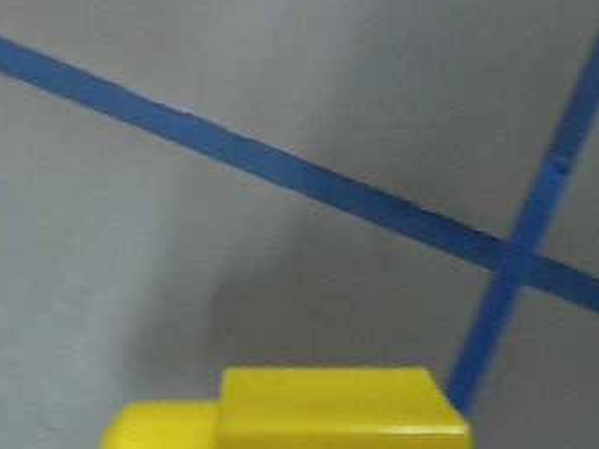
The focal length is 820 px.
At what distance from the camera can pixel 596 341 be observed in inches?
10.22

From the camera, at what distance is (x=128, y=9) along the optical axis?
238 mm

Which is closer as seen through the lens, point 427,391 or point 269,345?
point 427,391

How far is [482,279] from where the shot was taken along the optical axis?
9.96 inches

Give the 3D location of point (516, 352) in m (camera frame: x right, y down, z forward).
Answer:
(0.065, 0.039, 0.256)

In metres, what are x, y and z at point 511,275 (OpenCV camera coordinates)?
(0.063, 0.015, 0.254)

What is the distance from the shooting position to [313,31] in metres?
0.245

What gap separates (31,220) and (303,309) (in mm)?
84

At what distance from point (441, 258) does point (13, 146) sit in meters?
0.131

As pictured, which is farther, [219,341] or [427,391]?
[219,341]

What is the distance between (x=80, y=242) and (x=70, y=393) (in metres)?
0.045

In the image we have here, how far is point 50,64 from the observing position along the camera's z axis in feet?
0.768

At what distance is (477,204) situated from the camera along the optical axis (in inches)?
9.94

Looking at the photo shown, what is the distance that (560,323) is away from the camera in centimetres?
25.8

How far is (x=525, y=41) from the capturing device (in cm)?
25.4

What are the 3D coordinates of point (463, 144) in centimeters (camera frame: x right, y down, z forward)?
(4.8, -2.4, 25.2)

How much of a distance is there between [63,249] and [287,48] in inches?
3.49

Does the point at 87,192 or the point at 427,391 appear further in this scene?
the point at 87,192

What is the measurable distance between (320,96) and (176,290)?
71mm

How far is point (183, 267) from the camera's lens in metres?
0.241

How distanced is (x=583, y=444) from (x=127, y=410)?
6.52 inches
